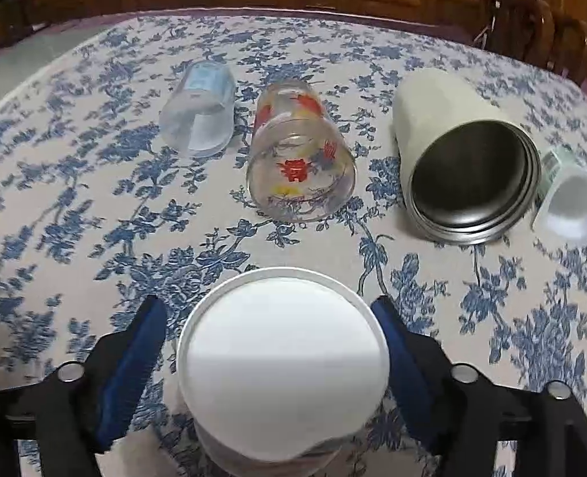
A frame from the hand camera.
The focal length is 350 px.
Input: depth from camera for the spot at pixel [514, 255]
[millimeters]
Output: 215 millimeters
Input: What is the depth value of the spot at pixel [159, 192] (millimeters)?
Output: 244 millimeters
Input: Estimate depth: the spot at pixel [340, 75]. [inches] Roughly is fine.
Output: 15 inches
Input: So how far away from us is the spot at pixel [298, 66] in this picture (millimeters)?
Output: 406 millimeters
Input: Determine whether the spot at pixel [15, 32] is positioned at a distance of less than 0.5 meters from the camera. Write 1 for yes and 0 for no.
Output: 0
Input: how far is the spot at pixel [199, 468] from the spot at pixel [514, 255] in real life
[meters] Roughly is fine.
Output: 0.23 meters
